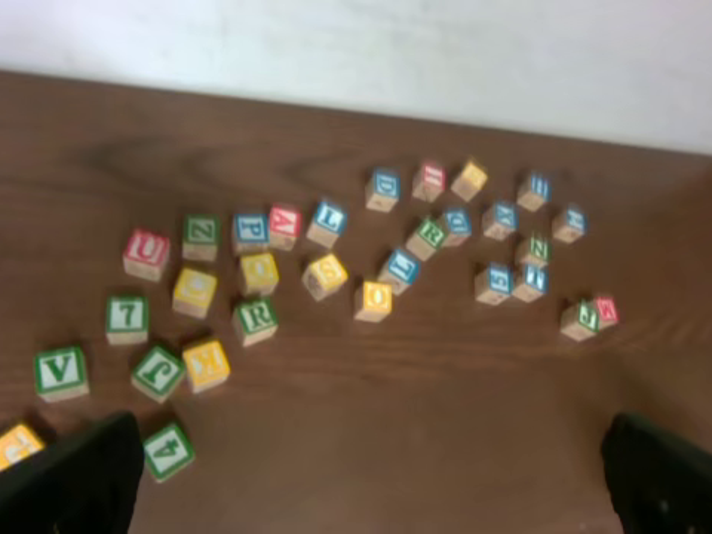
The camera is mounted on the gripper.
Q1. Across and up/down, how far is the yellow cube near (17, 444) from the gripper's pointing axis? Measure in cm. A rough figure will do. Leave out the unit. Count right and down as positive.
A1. -24, 18

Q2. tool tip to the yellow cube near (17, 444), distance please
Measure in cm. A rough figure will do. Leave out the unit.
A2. 34

